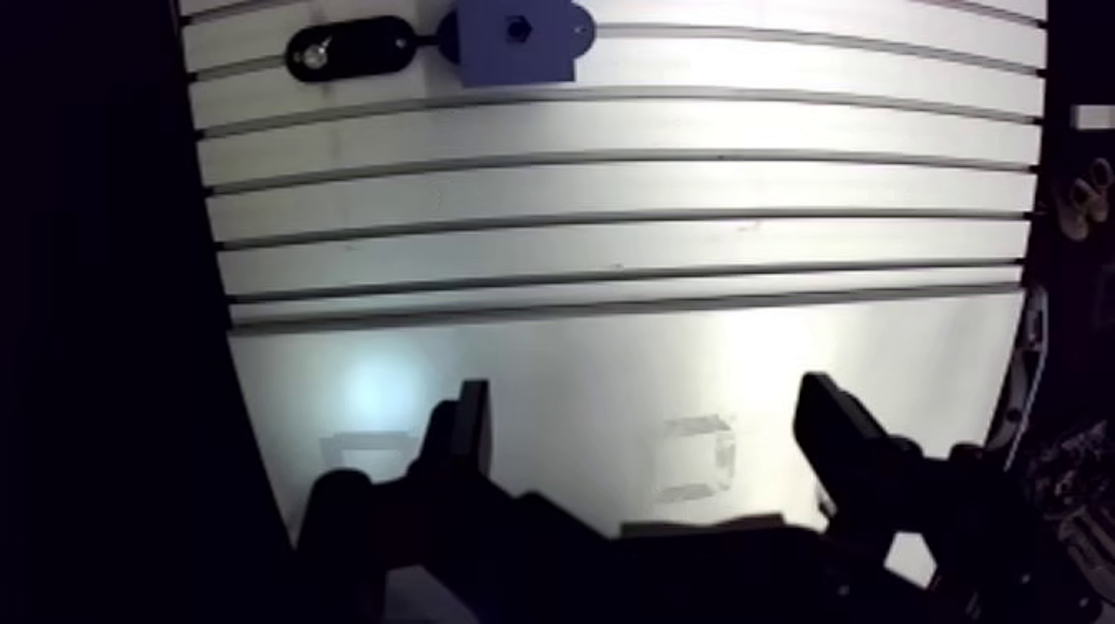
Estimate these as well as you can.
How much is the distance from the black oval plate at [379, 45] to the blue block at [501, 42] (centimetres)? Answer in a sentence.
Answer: I'd say 11.0 cm.
